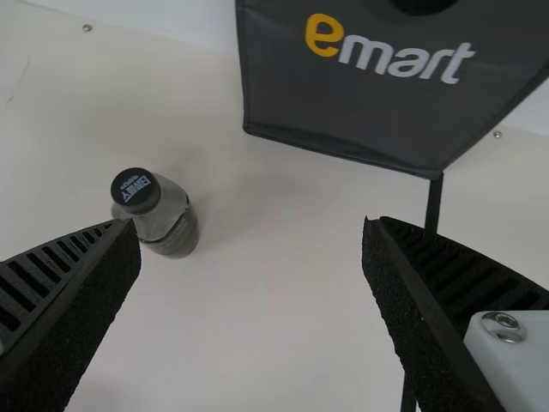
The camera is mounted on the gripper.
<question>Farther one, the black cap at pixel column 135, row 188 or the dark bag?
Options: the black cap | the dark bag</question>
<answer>the dark bag</answer>
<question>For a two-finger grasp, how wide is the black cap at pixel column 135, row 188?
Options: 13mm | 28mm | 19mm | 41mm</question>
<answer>41mm</answer>
